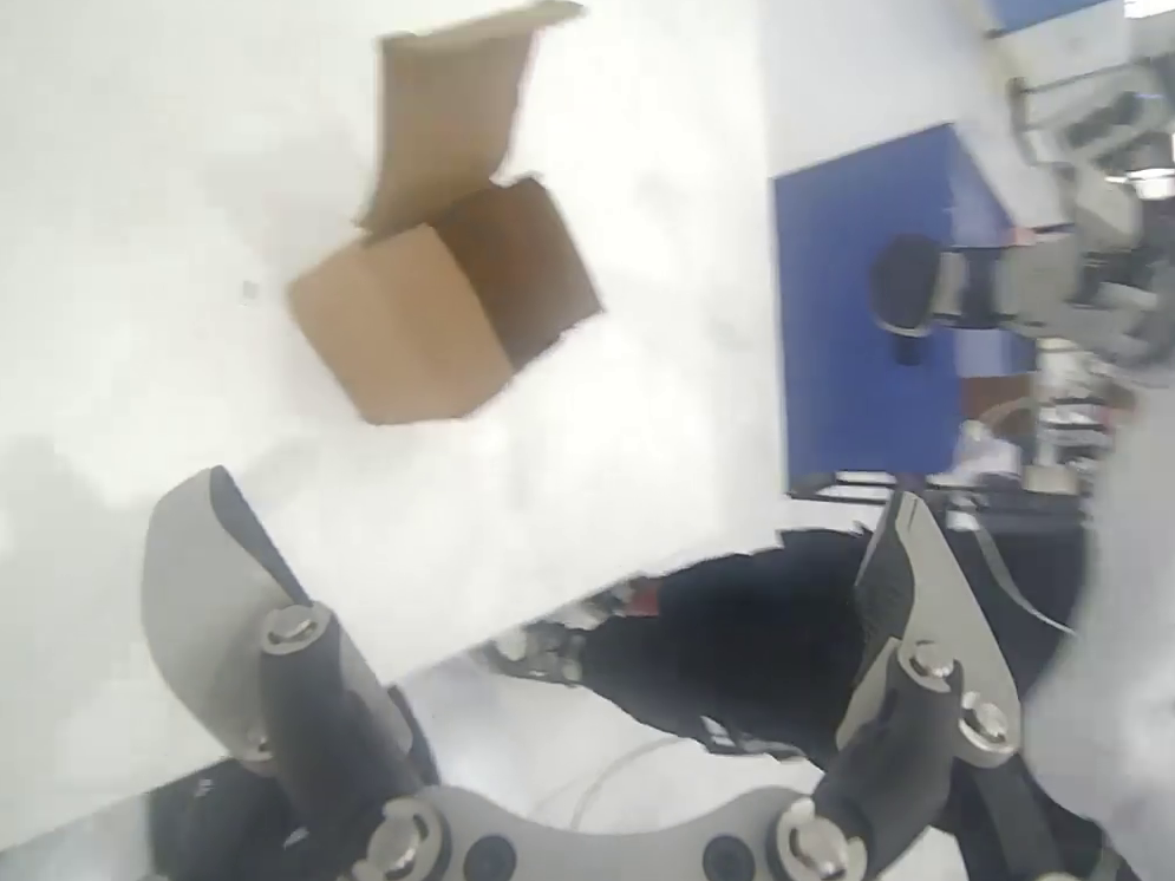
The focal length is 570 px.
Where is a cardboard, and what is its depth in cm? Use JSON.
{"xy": [458, 331], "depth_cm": 22.9}
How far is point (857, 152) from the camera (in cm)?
68.0
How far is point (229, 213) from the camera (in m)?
0.25
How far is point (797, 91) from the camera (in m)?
2.09
